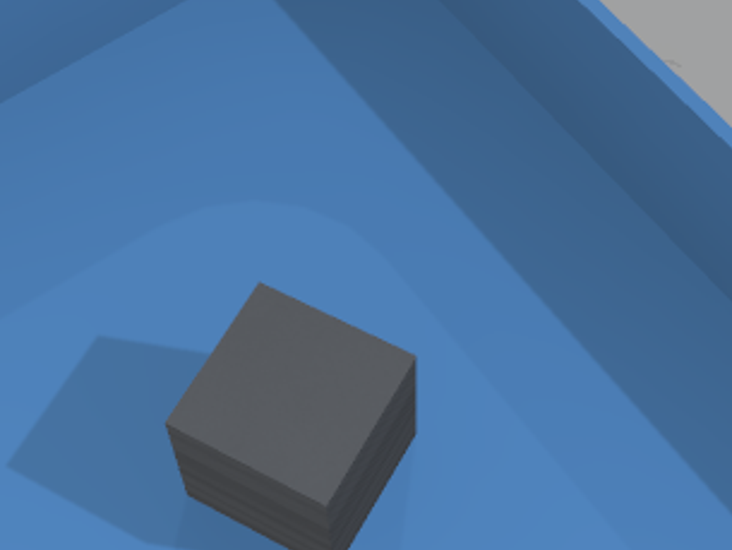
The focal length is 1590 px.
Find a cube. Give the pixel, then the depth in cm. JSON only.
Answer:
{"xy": [296, 423], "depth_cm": 24.7}

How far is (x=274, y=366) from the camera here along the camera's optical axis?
0.828 ft

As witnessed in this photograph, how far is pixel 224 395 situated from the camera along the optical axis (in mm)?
250

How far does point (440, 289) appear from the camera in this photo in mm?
293

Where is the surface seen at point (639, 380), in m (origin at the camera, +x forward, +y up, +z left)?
(0.282, -0.019, -0.048)

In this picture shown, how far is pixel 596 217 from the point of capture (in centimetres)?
30.0

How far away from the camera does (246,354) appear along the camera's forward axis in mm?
254

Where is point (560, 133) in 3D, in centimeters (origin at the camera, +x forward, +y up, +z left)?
(31.0, 2.7, -3.7)

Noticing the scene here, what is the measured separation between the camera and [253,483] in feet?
0.818

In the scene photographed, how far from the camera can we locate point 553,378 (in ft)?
0.928

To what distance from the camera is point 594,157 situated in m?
0.306
